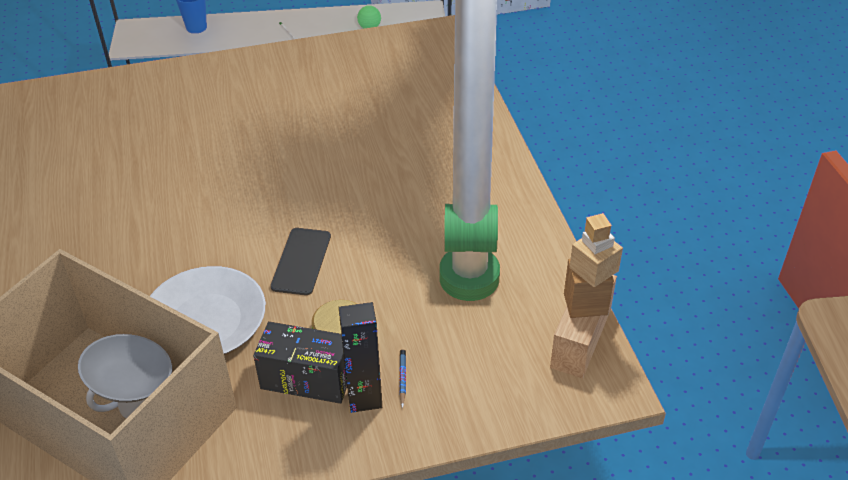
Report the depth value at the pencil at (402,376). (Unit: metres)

1.48 metres

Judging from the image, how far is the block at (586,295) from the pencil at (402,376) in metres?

0.30 metres

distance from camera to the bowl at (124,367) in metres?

1.38 metres

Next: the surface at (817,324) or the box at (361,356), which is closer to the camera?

The box at (361,356)

